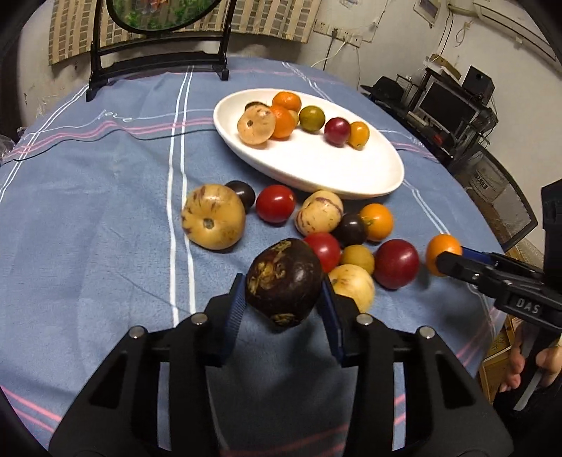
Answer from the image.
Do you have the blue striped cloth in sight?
Yes
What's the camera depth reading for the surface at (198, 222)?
0.136 m
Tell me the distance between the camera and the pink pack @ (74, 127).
Pink pack not visible
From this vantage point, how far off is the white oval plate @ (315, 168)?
0.239 m
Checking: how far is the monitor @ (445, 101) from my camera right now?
0.973 m
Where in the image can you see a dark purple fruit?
(284, 281)
